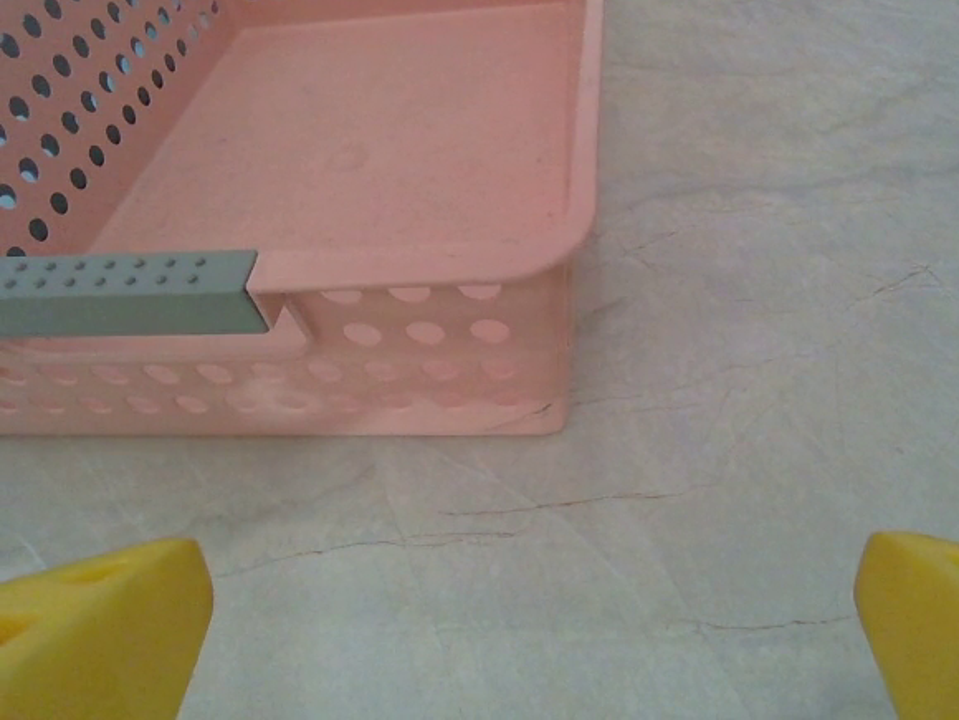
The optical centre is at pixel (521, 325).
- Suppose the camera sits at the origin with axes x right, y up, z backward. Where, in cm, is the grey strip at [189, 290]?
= (-6.3, 0.7, -12.2)
